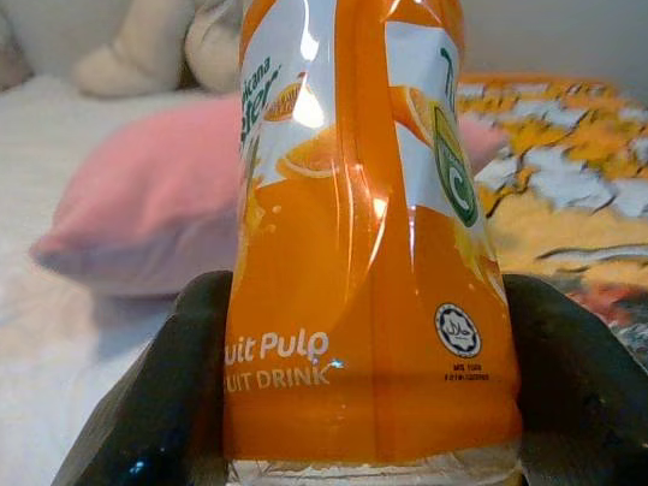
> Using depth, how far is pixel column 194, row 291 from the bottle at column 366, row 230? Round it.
0.03 metres.
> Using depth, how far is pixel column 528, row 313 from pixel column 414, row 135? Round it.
0.03 metres.
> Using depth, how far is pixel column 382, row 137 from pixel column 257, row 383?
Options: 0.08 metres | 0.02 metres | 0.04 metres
0.04 metres
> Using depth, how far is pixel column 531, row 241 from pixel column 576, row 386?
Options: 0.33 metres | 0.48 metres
0.48 metres
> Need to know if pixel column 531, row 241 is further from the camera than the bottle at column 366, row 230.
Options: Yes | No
Yes
